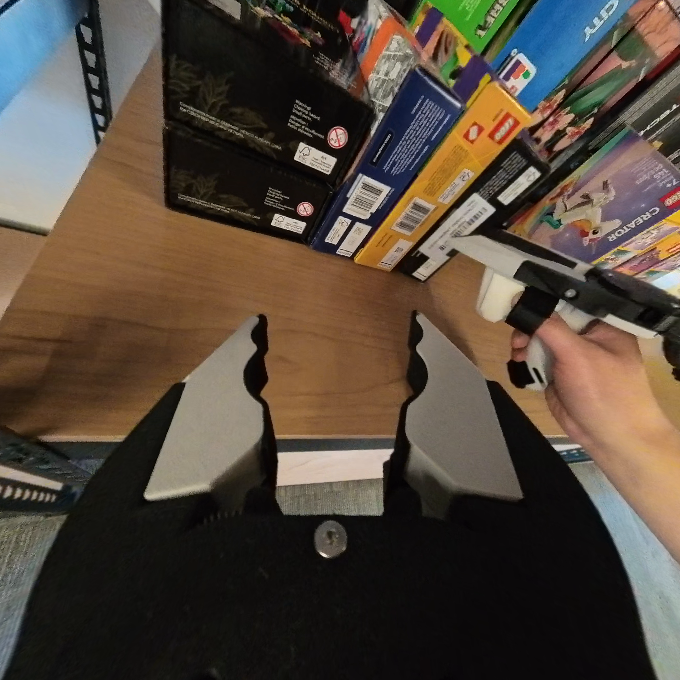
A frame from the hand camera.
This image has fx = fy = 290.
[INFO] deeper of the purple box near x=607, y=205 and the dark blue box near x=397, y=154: the purple box
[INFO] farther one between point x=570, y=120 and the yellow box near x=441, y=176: point x=570, y=120
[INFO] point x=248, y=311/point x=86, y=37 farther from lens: point x=86, y=37
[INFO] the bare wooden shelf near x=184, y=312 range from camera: 0.178 meters
